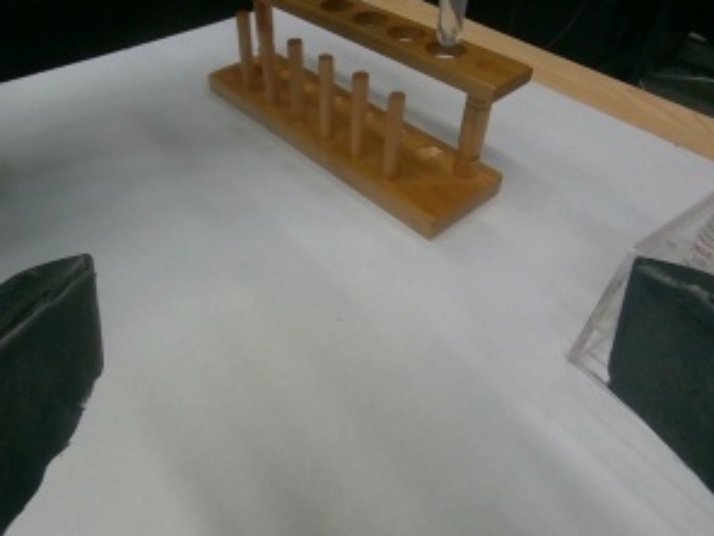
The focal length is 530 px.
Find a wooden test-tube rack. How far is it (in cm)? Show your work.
Position in the image: (428, 179)
Endpoints: (331, 169), (390, 16)
Size in pixels = sqrt((390 - 331)^2 + (169 - 16)^2) = 164 px
Real size ≈ 10.1 cm
Depth = focal length * real size / size in pixels = 530 * 10.1 / 164 = 32.6 cm
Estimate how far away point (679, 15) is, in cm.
148.1
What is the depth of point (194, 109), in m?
0.421
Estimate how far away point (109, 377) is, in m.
0.248
